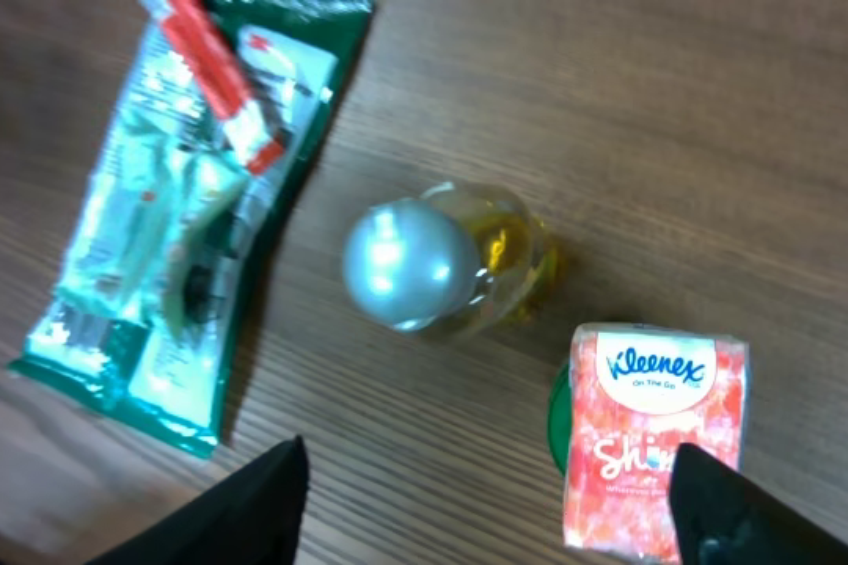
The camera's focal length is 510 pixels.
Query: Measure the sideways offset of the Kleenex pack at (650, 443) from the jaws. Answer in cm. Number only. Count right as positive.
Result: +5.2
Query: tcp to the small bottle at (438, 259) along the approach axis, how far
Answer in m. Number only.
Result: 0.044
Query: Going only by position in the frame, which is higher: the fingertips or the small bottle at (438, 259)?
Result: the small bottle at (438, 259)
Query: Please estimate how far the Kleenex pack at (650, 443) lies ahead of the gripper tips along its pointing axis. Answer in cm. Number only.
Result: 5.6
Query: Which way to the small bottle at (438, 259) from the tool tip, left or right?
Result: left
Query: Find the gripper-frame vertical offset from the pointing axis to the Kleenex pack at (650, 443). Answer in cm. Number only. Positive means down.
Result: +4.4
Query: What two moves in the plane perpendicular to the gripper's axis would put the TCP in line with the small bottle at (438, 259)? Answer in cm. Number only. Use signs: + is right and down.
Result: -1.2, -2.4
